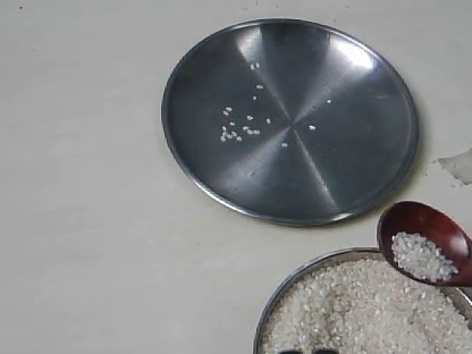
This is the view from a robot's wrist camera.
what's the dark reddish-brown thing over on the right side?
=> a spoon holding white grains
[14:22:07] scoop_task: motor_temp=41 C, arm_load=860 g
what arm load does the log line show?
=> the log shows an arm load of 860 g.
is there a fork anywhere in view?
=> no, there's no fork in view.
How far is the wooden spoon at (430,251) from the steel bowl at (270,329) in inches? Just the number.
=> 4.1
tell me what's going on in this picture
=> a shiny round metal plate sits on a pale surface with a few white grains scattered on it. below it is a metal-rimmed container full of similar grains that look like rice, and a reddish-brown spoon with a scoop of them is at the right.
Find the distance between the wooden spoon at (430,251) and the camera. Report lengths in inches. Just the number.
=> 12.8
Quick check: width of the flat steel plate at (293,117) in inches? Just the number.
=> 8.0
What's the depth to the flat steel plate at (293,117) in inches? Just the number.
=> 17.8
